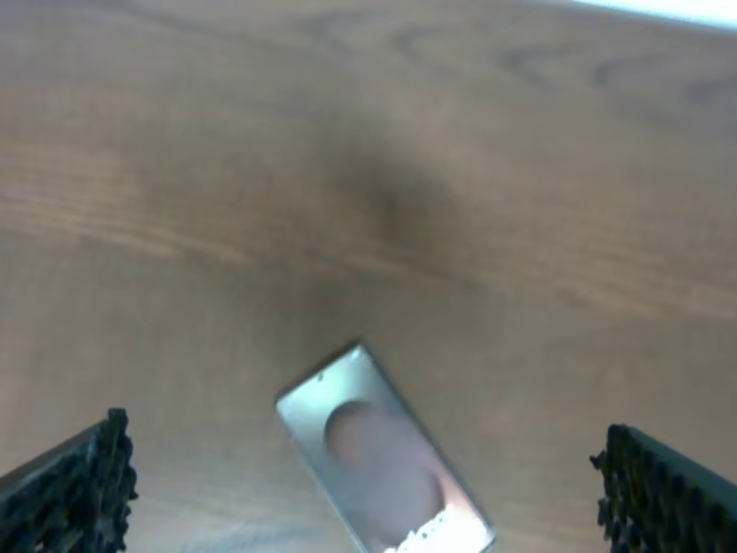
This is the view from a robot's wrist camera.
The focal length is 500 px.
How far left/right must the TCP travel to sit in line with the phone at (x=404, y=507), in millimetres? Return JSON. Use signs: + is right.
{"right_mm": 17}

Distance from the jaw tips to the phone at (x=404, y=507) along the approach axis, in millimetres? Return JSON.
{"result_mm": 162}

